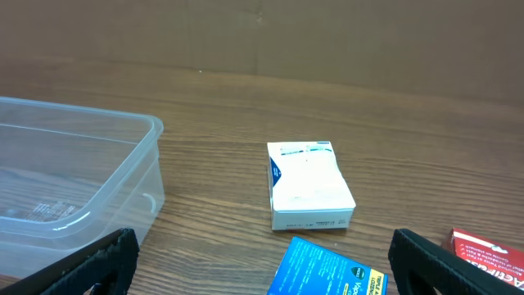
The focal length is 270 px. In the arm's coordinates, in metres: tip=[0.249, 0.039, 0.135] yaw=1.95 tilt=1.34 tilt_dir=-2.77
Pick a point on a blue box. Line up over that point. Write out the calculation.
Blue box: pixel (315, 271)
Where the gripper would land: below the picture
Offset right in the picture: about 0.050 m
Offset up in the picture: about 0.053 m
Picture right, in the arm's axes = (cos(yaw), sin(yaw)) = (cos(1.95), sin(1.95)) = (-0.370, 0.929)
Picture up, in the arm's axes = (-sin(yaw), cos(yaw)) = (-0.929, -0.370)
Move = offset right * picture right + offset up * picture up = 0.050 * (-0.370, 0.929) + 0.053 * (-0.929, -0.370) = (-0.068, 0.027) m
New position = tip + move = (0.249, 0.039) + (-0.068, 0.027) = (0.181, 0.066) m
Length of the move = sqrt((-0.068)^2 + 0.027^2) = 0.073 m
Already lined up (within 0.02 m)? 0.073 >= 0.02, so no
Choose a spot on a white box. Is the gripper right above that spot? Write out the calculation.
White box: pixel (312, 200)
Where the gripper would land: below the picture
Offset right in the picture: about 0.055 m
Offset up in the picture: about 0.120 m
Picture right, in the arm's axes = (cos(yaw), sin(yaw)) = (cos(1.95), sin(1.95)) = (-0.370, 0.929)
Picture up, in the arm's axes = (-sin(yaw), cos(yaw)) = (-0.929, -0.370)
Move = offset right * picture right + offset up * picture up = 0.055 * (-0.370, 0.929) + 0.120 * (-0.929, -0.370) = (-0.132, 0.007) m
New position = tip + move = (0.249, 0.039) + (-0.132, 0.007) = (0.117, 0.046) m
Length of the move = sqrt((-0.132)^2 + 0.007^2) = 0.132 m
Lined up (within 0.02 m)? 0.132 >= 0.02, so no
